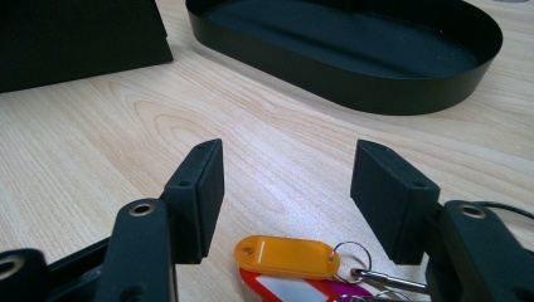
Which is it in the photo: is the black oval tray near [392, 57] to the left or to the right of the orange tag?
Right.
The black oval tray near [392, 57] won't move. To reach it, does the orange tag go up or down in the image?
Up.
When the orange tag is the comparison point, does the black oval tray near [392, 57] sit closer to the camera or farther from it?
Farther.
